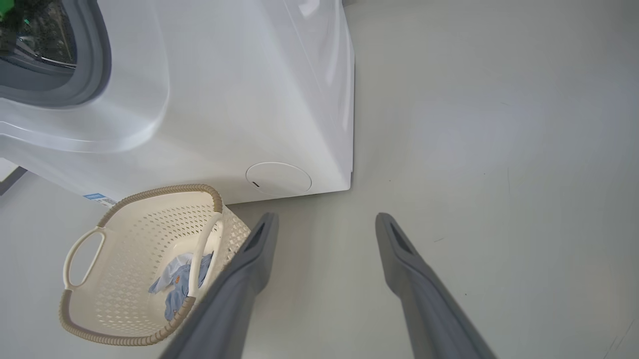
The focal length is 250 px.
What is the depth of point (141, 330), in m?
0.37
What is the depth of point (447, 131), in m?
0.41
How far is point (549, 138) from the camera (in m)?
0.34
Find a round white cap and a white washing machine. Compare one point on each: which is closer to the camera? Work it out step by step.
Round white cap: pixel (278, 178), depth ≈ 38.7 cm
White washing machine: pixel (249, 100), depth ≈ 25.4 cm
Depths: 25.4 < 38.7
Closer: white washing machine
